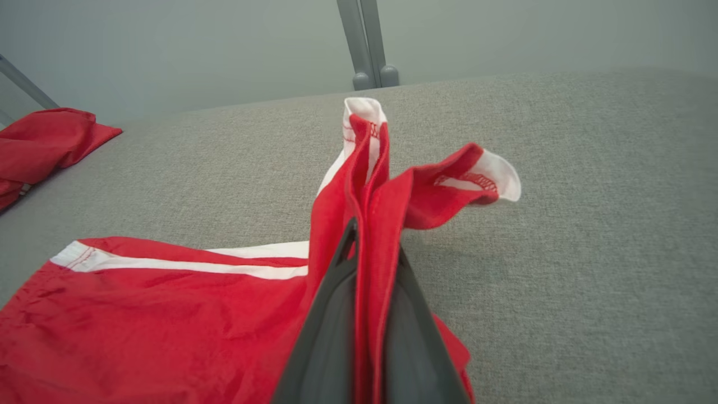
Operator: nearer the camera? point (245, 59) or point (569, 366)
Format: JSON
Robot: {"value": "point (569, 366)"}
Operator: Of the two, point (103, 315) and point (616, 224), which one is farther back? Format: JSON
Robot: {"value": "point (103, 315)"}
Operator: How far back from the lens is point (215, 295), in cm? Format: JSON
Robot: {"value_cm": 18.5}
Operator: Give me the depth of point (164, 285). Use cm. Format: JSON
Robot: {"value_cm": 20.1}
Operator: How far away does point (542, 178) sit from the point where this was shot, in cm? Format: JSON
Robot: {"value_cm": 19.7}
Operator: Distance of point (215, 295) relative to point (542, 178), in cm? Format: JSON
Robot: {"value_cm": 24.3}
